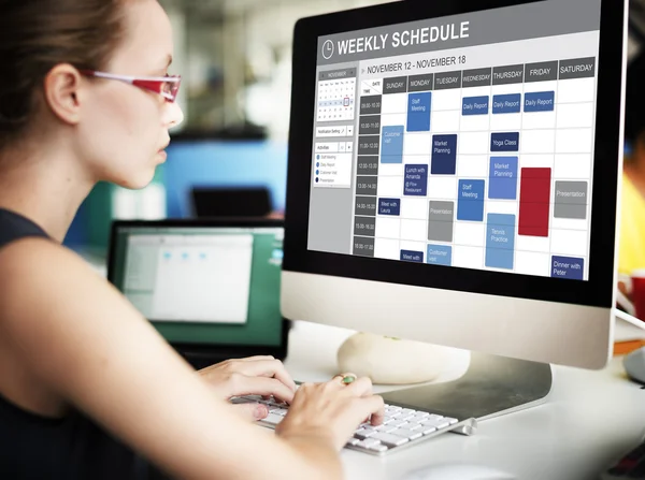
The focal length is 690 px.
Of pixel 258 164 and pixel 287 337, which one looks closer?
pixel 287 337

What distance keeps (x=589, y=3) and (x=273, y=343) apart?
2.45ft

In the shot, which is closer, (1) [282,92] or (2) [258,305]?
(2) [258,305]

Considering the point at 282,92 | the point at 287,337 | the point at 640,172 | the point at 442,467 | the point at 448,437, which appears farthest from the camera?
the point at 282,92

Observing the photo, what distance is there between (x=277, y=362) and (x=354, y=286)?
0.17 meters

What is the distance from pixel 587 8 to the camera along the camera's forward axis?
2.57ft

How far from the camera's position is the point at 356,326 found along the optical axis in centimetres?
101

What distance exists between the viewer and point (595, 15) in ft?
2.55

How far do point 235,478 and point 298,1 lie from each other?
5.78 metres

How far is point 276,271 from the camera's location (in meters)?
1.25

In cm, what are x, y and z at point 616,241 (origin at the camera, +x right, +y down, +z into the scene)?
(32, 0, 75)

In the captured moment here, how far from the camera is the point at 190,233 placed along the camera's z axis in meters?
1.29

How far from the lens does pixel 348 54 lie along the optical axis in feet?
3.36

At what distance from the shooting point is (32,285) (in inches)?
21.2

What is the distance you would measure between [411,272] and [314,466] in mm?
389

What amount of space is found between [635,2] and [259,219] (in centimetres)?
376

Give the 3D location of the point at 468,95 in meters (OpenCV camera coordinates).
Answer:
(0.19, -0.19, 0.88)

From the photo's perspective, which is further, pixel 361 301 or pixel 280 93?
pixel 280 93

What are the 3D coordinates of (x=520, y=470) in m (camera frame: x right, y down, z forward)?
(0.20, 0.23, 0.70)

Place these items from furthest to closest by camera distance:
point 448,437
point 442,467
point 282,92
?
point 282,92, point 448,437, point 442,467

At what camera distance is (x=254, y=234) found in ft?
4.17

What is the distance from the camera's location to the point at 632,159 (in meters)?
2.60

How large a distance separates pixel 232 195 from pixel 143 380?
6.22 ft
